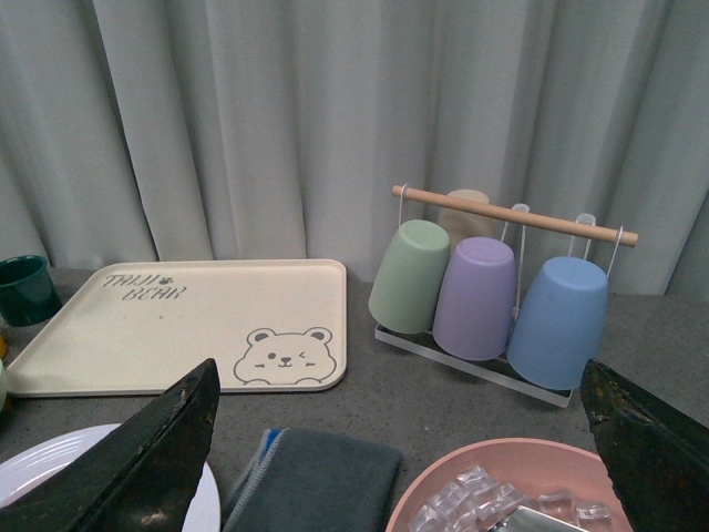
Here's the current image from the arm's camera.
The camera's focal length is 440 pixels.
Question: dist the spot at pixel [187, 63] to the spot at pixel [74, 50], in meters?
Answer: That's roughly 0.132 m.

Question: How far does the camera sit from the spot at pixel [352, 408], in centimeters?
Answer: 45.6 cm.

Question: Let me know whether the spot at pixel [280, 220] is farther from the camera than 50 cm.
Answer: yes

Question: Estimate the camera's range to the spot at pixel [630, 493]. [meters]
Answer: The depth is 0.085 m.

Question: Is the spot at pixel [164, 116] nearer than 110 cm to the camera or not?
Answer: yes

